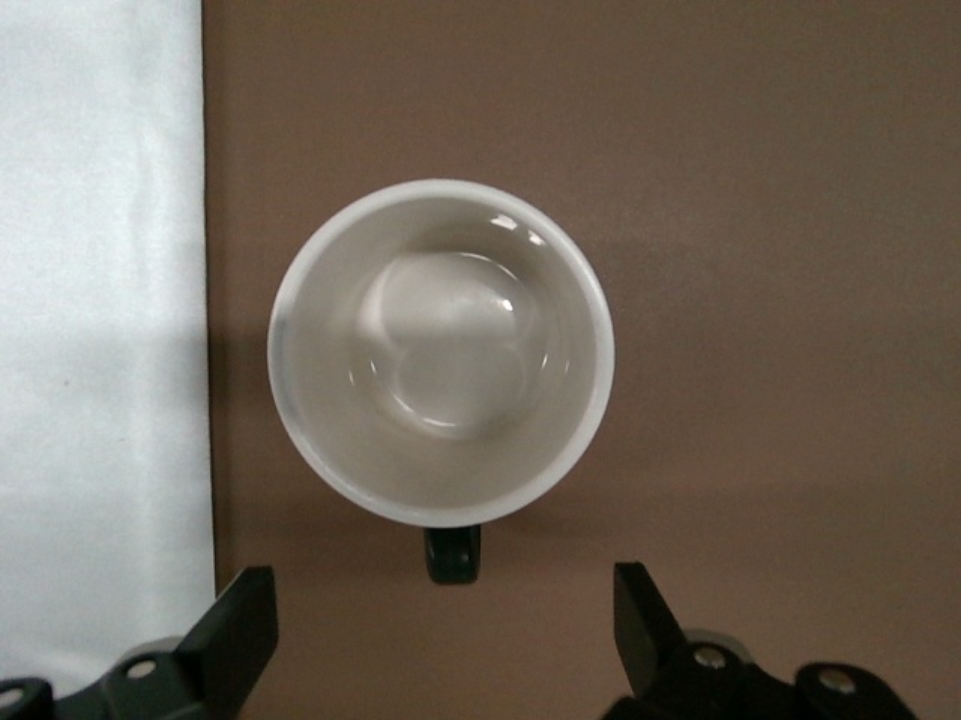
Side to side, the width of the mug at (442, 336) is about 9.4 centimeters.
